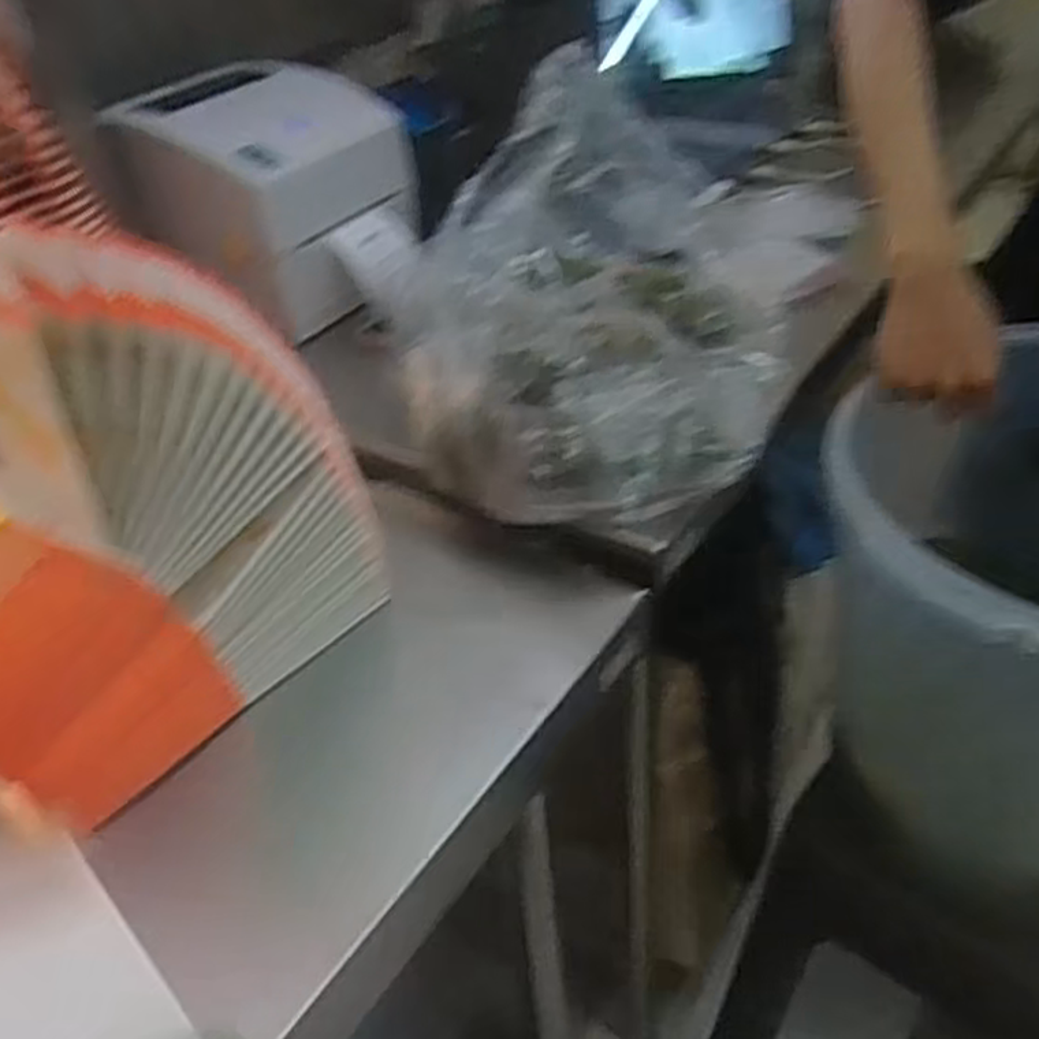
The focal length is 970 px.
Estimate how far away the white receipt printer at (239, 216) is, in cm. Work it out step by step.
Edge pixels: (97, 114), (359, 307)
True size ≈ 27.2 cm
Size in the image = √((359 − 97)² + (307 − 114)²) = 325 px
Depth = focal length × true size ÷ size in the image = 970 × 27.2 ÷ 325 = 81.2 cm
